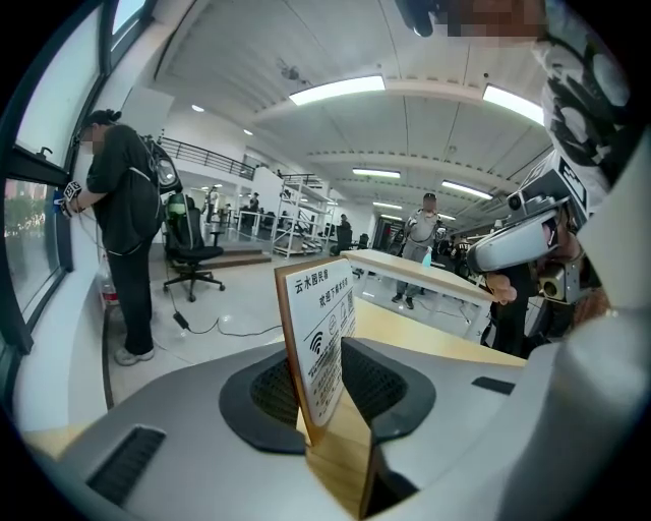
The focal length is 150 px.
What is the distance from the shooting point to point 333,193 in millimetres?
5082

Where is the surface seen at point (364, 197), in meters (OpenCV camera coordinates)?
(1.385, -2.313, 5.069)

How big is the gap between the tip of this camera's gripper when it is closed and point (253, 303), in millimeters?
1560

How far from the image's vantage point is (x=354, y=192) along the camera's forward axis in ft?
16.868

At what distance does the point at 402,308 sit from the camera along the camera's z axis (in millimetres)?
2164

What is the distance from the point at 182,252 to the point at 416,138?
12.310 feet

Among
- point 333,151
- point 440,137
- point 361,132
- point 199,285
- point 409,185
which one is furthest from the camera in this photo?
point 409,185

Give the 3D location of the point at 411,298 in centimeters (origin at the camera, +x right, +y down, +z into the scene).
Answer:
(143.1, 58.1, 233.0)

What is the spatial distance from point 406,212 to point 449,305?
368.5 centimetres

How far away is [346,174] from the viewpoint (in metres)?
4.421

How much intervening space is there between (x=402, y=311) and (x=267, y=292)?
1.879 metres

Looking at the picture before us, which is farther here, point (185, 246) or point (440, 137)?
point (440, 137)

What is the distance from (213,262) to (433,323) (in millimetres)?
3379

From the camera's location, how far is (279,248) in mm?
3803

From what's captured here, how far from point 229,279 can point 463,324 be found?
3.585 meters

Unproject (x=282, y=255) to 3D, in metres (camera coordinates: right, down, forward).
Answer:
(-1.058, -0.192, 3.714)

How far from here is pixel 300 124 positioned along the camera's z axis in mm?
2376

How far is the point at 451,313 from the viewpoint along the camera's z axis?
2252 mm

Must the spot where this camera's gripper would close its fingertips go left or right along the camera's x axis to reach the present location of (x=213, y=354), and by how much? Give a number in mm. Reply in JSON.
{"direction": "left", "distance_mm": 700}

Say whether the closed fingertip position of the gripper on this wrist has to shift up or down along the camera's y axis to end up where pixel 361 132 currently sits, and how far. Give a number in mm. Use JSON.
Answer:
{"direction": "up", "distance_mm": 2532}

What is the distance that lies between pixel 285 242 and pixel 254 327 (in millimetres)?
3059

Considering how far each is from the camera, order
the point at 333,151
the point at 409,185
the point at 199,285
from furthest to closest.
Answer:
1. the point at 409,185
2. the point at 333,151
3. the point at 199,285

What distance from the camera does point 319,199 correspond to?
14.967 ft

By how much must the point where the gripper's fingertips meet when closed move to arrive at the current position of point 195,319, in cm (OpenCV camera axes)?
(-102.5, 38.2, 85.3)

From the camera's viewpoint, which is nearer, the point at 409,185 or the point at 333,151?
the point at 333,151

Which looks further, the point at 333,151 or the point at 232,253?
the point at 333,151

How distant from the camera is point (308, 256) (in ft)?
13.752
